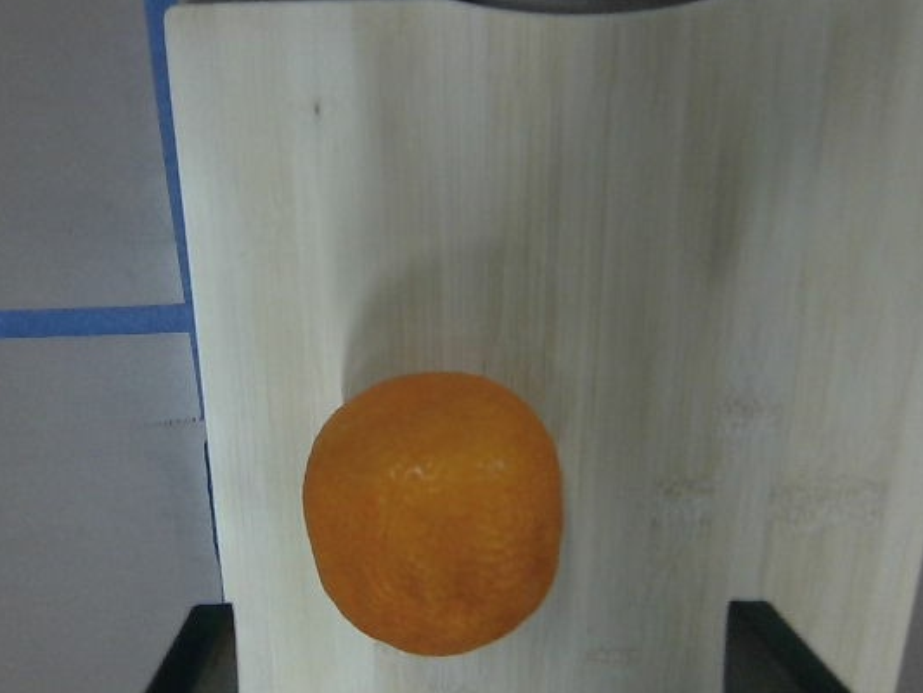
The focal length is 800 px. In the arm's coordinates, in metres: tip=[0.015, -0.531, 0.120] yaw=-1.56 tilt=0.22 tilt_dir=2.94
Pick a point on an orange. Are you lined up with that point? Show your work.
Orange: pixel (432, 484)
Where the gripper would land: (469, 534)
Gap right in the picture ≈ -0.009 m
Gap up in the picture ≈ 0.010 m
Picture right, in the arm's axes = (cos(yaw), sin(yaw)) = (cos(-1.56), sin(-1.56)) = (0.011, -1.000)
Picture up, in the arm's axes = (-sin(yaw), cos(yaw)) = (1.000, 0.011)
Move = gap right * picture right + gap up * picture up = -0.009 * (0.011, -1.000) + 0.010 * (1.000, 0.011) = (0.010, 0.009) m
Target = tip + move = (0.015, -0.531) + (0.010, 0.009) = (0.025, -0.522) m
Length of the move = sqrt(0.010^2 + 0.009^2) = 0.013 m
Lined up (within 0.02 m)? 0.013 < 0.02, so yes
